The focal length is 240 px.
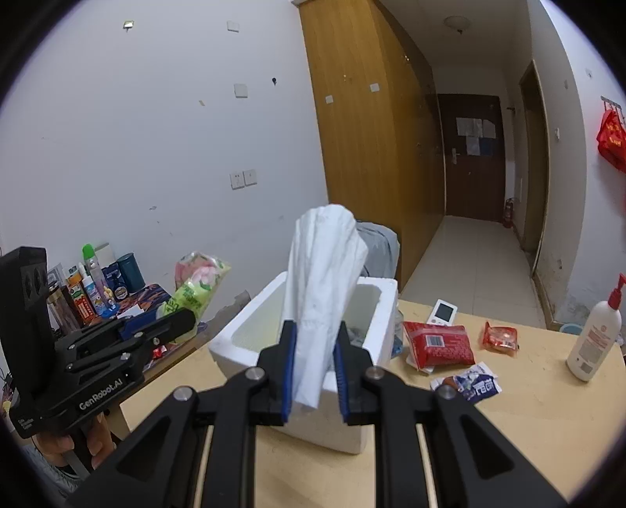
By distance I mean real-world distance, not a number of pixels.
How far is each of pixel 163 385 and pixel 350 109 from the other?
1.75 metres

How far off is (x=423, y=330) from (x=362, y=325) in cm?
10.3

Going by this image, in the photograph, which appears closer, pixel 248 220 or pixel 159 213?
pixel 159 213

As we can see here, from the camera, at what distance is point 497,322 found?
14.82 inches

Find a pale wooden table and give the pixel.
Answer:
(527,421)

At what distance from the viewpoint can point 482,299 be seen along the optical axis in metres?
1.53

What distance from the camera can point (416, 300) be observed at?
1690 mm

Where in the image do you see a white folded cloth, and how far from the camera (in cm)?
(322,281), 10.9 cm

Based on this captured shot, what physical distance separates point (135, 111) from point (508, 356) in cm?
142.1

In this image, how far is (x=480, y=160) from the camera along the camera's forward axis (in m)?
2.75

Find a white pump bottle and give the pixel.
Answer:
(594, 332)

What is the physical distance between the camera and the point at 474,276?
1.83 meters

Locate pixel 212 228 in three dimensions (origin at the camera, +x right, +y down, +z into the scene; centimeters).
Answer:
(-50.4, -18.9, 110.7)

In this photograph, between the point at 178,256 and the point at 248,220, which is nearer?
the point at 178,256

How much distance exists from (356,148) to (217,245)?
1119 millimetres

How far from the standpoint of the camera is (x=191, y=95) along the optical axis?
32.50 inches

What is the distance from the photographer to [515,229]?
95.97 inches

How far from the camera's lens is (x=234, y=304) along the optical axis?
128.9 centimetres

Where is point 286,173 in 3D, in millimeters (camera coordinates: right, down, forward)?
(-170, -586, 1439)
